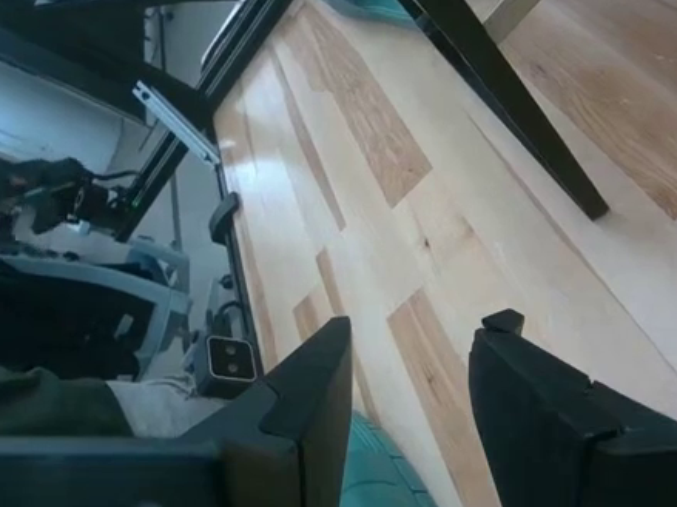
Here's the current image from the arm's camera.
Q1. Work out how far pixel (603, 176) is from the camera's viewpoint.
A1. That's 26.8cm.

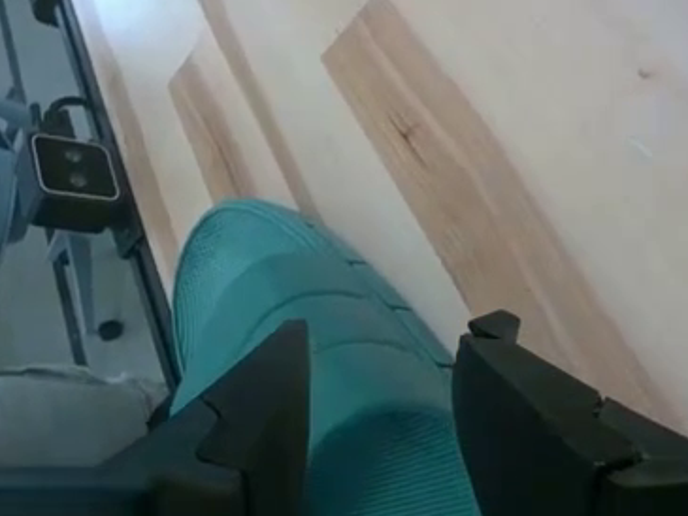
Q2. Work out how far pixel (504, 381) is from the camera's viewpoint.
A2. That's 8.2cm.

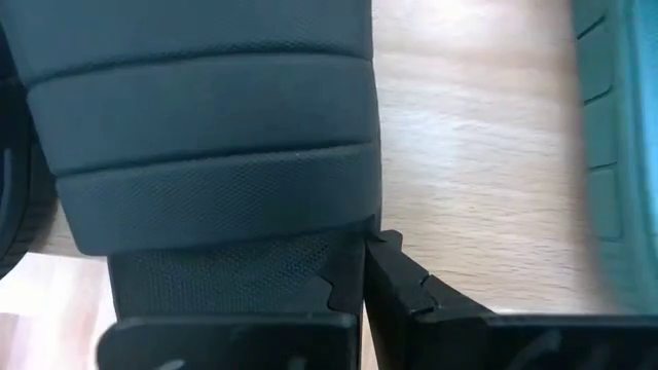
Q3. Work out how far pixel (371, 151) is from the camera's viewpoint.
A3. That's 9.7cm.

